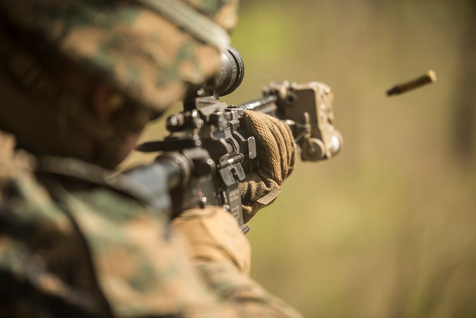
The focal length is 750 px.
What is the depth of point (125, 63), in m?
0.69
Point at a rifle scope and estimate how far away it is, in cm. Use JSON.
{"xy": [228, 73], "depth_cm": 93.7}
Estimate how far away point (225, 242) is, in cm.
77.7
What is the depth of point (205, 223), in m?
0.78
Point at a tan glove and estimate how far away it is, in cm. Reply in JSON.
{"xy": [268, 160], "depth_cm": 100.1}
